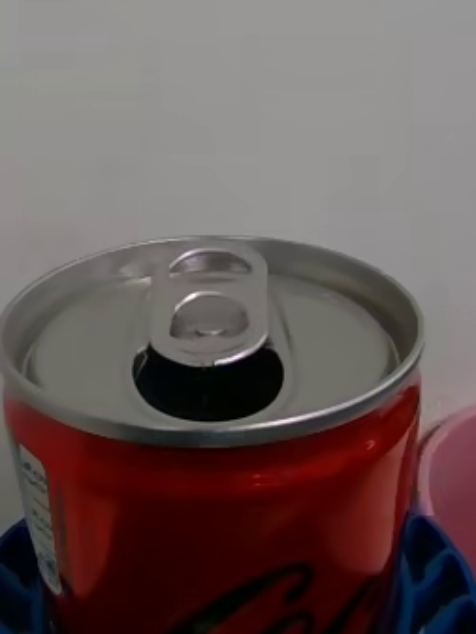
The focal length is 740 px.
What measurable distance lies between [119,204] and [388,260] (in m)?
0.118

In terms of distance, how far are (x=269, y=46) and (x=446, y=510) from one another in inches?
10.35

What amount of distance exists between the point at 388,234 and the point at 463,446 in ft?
0.477

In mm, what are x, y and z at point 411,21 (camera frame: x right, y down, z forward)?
(52, -89, 219)

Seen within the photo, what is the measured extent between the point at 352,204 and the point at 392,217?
0.90 inches

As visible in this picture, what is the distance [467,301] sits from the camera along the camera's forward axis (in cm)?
31.6

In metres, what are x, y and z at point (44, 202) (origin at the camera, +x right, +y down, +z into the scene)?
(-0.045, -0.027, 0.171)

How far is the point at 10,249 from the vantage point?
0.170 meters

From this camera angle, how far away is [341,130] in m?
0.221

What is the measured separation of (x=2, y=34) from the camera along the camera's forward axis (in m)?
0.147

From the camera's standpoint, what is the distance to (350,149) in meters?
0.227

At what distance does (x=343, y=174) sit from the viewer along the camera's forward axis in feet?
0.758

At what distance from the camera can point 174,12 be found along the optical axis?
169 mm

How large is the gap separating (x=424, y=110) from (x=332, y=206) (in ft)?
0.152

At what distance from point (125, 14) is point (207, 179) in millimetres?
50

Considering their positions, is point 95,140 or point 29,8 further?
point 95,140

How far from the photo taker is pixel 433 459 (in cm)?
33.5

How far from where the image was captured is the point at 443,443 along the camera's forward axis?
343 mm

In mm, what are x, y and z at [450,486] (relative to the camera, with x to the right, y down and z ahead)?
(103, 81, 363)
